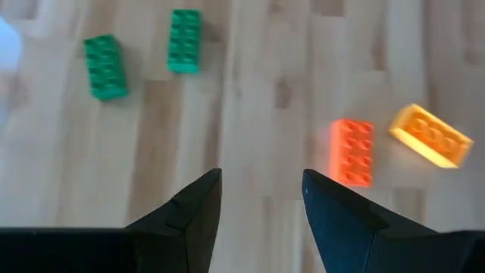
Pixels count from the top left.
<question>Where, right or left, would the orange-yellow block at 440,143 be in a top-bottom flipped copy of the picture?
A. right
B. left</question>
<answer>A</answer>
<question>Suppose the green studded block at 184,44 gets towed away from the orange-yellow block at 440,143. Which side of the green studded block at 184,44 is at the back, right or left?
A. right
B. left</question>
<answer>A</answer>
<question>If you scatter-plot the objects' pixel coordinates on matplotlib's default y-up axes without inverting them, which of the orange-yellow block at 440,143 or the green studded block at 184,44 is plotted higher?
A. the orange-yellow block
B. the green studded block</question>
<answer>A</answer>
